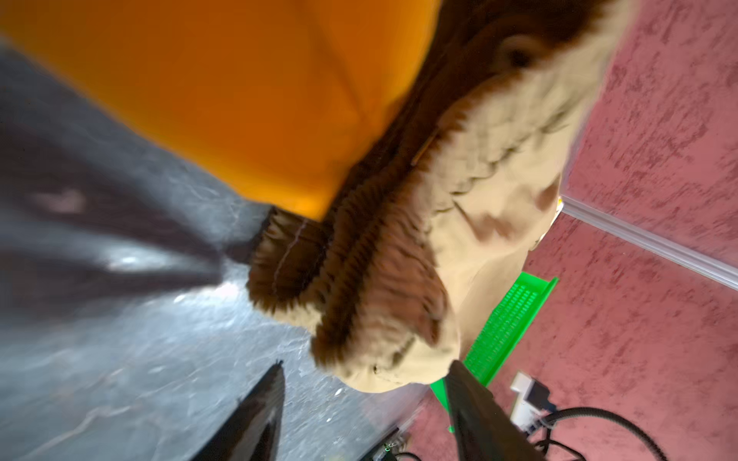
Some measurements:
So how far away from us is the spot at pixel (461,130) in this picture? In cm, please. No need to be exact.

7 centimetres.

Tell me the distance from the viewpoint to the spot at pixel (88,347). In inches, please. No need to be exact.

3 inches.

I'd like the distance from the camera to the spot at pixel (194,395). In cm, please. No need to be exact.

11 centimetres.

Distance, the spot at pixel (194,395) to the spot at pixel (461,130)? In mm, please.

143 millimetres.

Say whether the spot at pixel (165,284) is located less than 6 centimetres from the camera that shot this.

No.

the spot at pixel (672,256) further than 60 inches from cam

No.

